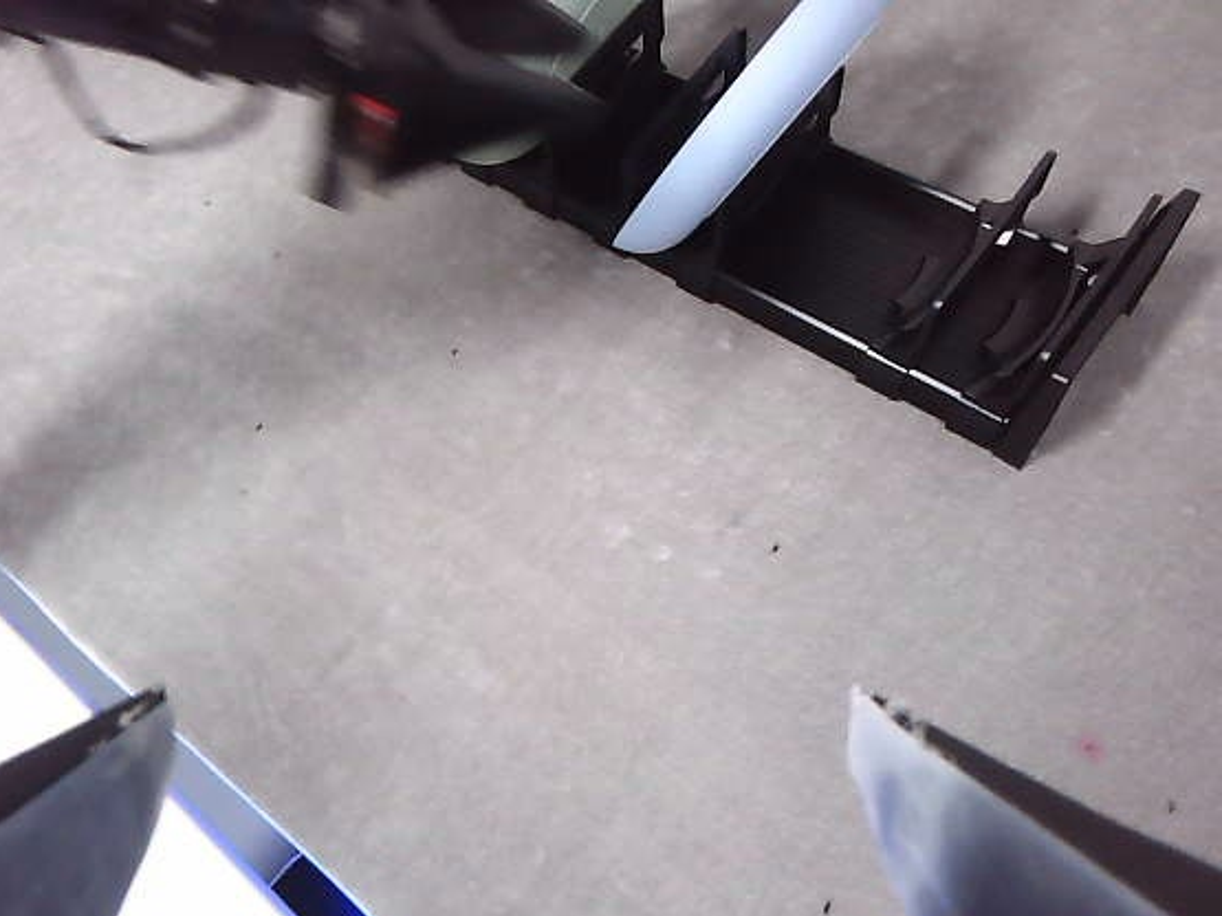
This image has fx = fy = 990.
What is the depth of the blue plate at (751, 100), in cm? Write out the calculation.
Actual size: about 2.8 cm
Opposite edges: (721, 97), (774, 143)
Apparent size = sqrt((774 - 721)^2 + (143 - 97)^2) = 70 px
Depth = focal length * actual size / apparent size = 990 * 2.8 / 70 = 39.6 cm
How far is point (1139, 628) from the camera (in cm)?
44.6
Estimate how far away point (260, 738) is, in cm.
50.2
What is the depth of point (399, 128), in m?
0.40
